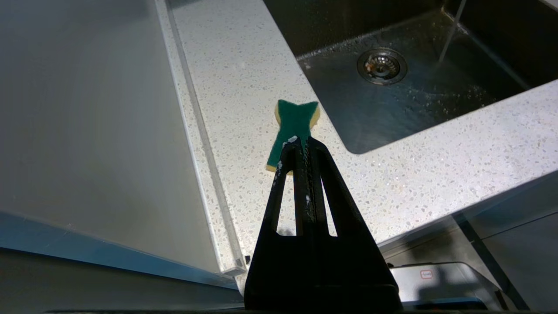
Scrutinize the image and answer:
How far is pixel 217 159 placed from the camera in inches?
13.73

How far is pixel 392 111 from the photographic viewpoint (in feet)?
2.066

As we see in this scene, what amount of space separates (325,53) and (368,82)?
0.140 meters

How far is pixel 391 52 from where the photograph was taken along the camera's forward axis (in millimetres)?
706

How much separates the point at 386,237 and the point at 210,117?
0.262 meters

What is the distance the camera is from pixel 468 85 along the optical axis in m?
0.639

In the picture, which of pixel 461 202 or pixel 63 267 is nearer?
pixel 63 267

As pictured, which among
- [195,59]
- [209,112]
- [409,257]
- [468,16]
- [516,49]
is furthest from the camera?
[409,257]

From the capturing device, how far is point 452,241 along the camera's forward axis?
112.7 cm

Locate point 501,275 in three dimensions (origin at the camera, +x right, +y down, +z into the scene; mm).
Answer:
(786, 408, 991)

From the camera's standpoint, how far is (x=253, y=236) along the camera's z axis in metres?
0.298

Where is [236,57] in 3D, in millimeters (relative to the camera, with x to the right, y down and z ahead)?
(-64, -156, 434)

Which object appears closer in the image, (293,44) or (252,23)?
(252,23)

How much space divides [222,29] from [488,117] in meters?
0.406

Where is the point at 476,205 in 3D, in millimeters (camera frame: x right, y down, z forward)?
(211, 48, 300)

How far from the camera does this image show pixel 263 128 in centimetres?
36.5

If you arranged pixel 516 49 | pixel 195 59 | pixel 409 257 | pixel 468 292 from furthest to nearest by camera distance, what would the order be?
pixel 409 257 → pixel 468 292 → pixel 516 49 → pixel 195 59

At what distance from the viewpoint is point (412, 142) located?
1.108 feet

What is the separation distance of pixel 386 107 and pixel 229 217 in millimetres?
479

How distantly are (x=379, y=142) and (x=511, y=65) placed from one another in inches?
14.07

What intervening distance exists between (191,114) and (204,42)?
0.601 ft

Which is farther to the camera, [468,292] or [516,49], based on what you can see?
[468,292]

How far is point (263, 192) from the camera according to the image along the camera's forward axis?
0.322 m
